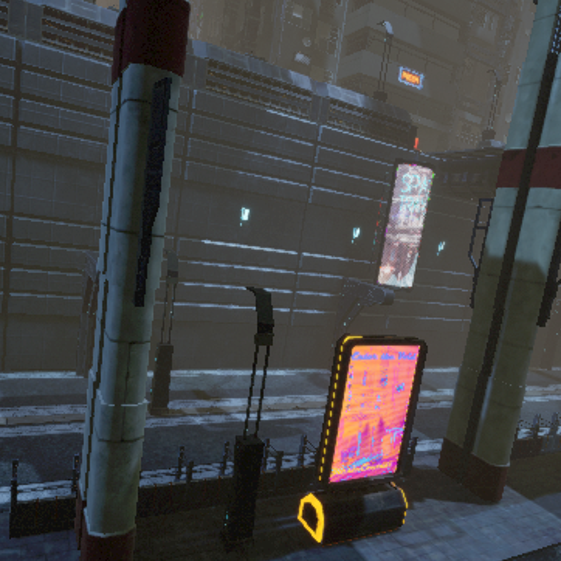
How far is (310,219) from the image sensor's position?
24.3 meters

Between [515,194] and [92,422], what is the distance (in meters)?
12.3

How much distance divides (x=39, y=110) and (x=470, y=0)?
114ft

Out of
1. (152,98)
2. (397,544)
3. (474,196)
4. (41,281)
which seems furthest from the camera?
(474,196)

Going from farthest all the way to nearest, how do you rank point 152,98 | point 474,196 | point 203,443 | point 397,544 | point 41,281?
point 474,196
point 41,281
point 203,443
point 397,544
point 152,98

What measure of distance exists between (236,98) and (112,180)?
1429cm

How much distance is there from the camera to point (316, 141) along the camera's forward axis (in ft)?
77.9

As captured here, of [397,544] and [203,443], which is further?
[203,443]

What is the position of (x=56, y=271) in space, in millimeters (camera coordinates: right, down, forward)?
(-8526, -252, 19707)

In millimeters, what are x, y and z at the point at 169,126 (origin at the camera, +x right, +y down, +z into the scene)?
(-1737, -2429, 8234)

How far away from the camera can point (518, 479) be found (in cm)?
1566

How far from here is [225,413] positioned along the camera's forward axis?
59.9ft

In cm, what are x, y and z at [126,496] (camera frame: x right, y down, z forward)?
(-272, 387, 879)

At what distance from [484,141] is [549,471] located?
20.9 m

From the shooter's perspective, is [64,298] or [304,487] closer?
[304,487]

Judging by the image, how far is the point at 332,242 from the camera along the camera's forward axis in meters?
25.0

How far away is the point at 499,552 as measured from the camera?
37.8ft

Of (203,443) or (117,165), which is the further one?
(203,443)

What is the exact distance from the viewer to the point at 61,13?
18.9 m

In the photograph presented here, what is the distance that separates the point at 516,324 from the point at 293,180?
12982 mm

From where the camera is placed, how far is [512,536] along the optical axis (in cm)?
1225

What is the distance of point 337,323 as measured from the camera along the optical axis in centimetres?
2545

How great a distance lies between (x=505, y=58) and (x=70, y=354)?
133 ft
